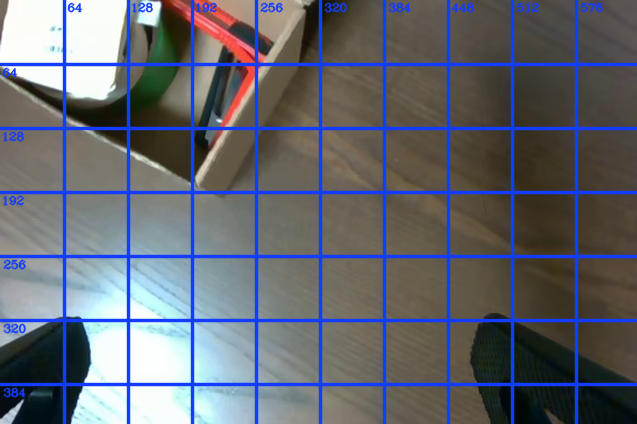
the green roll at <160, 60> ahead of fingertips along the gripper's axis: 25.4 cm
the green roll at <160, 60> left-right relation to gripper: left
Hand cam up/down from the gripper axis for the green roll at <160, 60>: up
